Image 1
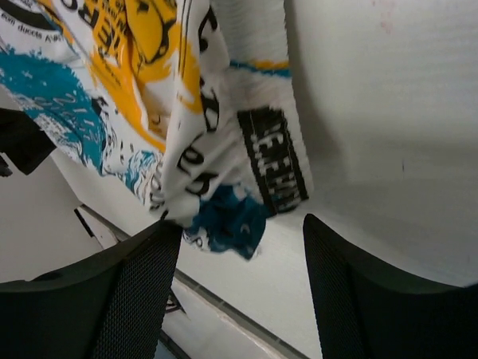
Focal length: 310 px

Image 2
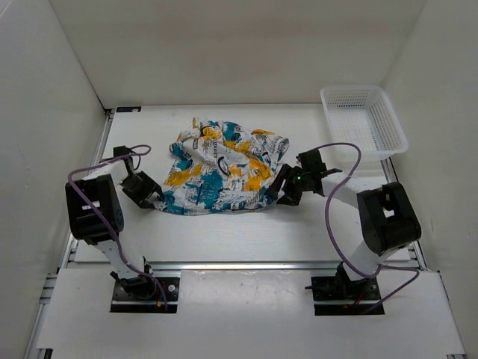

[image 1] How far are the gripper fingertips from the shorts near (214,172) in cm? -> 3.4 cm.
